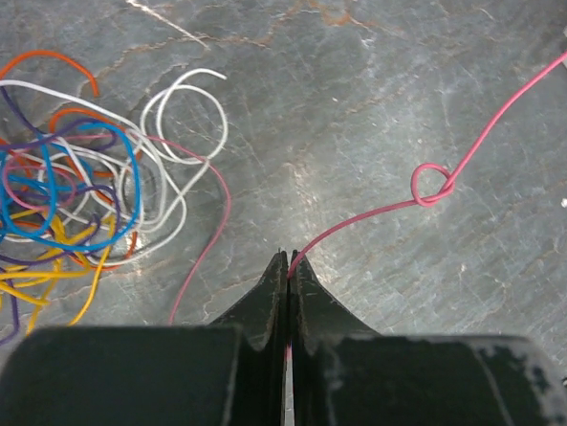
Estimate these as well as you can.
**Find the table and give the pixel. Answer n/a if you can't see it.**
(x=365, y=79)

**Point to the small knot. Answer n/a if you can't see it.**
(x=429, y=187)

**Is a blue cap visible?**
No.

**What depth does the camera see pixel (x=184, y=177) at, in centimeters? A rough figure will do. Leave out the unit.**
21

